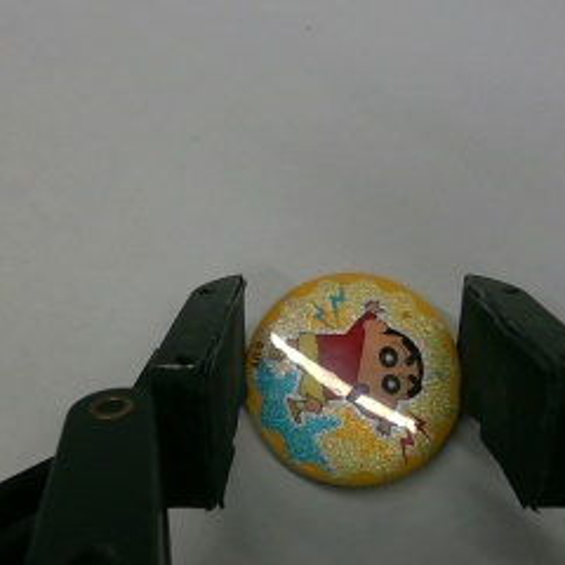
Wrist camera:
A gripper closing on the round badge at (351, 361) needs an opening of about 3.7cm.
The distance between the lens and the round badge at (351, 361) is 9.0cm.
